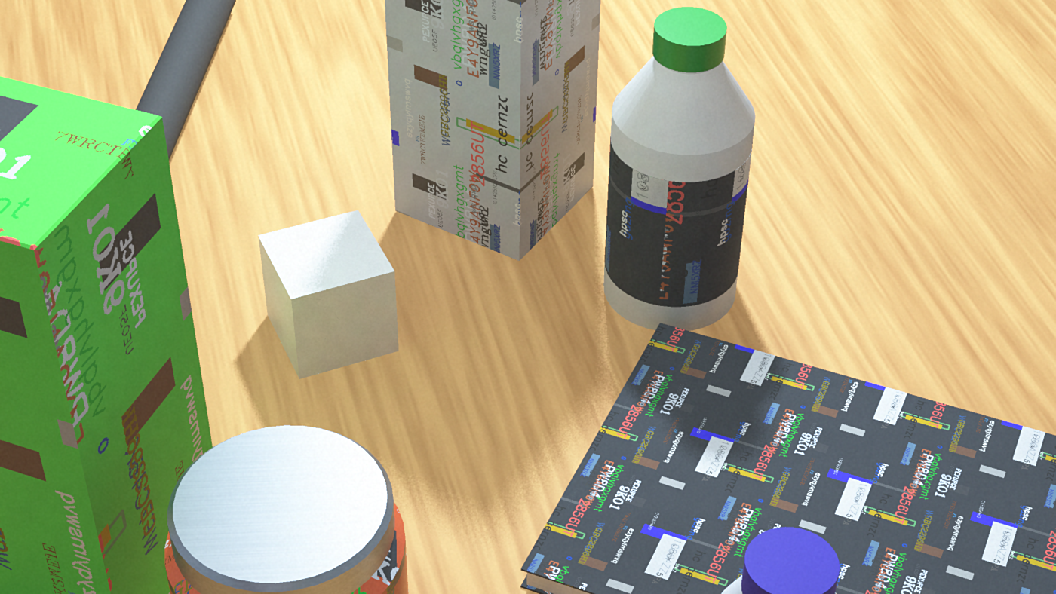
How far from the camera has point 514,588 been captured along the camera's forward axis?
2.245ft

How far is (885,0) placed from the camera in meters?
1.015

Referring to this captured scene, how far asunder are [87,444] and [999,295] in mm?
436

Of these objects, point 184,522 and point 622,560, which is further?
point 622,560

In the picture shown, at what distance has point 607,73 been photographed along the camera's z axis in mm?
955

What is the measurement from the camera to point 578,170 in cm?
85.6

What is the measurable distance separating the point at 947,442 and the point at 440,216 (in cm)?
26.3

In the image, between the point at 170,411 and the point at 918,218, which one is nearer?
the point at 170,411

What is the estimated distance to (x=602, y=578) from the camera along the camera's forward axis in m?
0.674

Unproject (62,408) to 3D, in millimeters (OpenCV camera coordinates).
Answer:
(-148, 35, 564)

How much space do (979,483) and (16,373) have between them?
37.9 cm

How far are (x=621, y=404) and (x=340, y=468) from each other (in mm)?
200

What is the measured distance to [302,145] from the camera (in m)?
0.903

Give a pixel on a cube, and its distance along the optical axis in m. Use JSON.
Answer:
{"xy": [330, 293], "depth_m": 0.749}

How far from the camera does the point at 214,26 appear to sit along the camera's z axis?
37.48 inches

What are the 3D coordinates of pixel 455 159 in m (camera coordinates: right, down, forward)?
(-0.034, -0.063, 0.818)

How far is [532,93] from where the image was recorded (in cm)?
78.2

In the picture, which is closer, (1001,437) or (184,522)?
(184,522)
